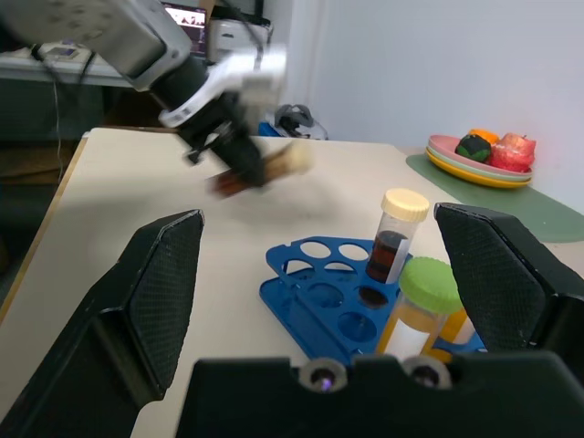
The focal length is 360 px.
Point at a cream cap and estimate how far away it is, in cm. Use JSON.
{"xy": [404, 204], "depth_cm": 25.8}
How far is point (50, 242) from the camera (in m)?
0.340
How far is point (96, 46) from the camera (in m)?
0.262
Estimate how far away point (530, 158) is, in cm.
63.4
